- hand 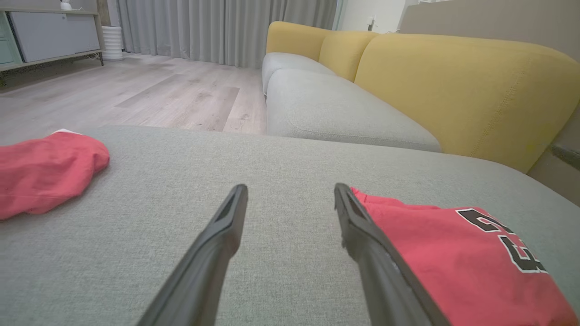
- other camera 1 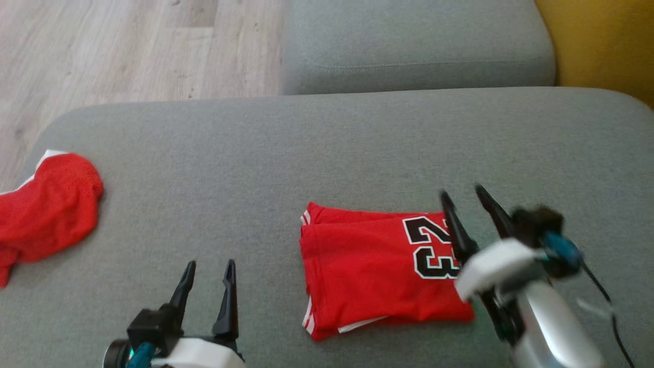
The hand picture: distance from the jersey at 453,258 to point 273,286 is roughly 0.168 m
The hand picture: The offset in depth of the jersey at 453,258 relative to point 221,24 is -2.920 m.
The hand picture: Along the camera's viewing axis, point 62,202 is 0.222 m out.
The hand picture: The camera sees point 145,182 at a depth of 0.274 m.
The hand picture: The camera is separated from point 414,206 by 0.285 m.
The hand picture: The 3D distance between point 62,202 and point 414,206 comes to 0.408 m.
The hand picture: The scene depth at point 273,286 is 0.192 m.
